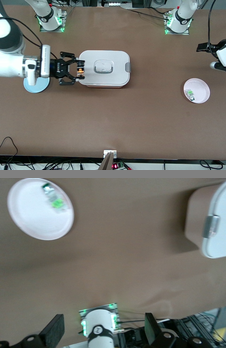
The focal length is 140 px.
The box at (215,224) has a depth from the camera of 39.6 centimeters.
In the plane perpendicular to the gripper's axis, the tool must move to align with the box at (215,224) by 30.6 centimeters right and 15.9 centimeters up.
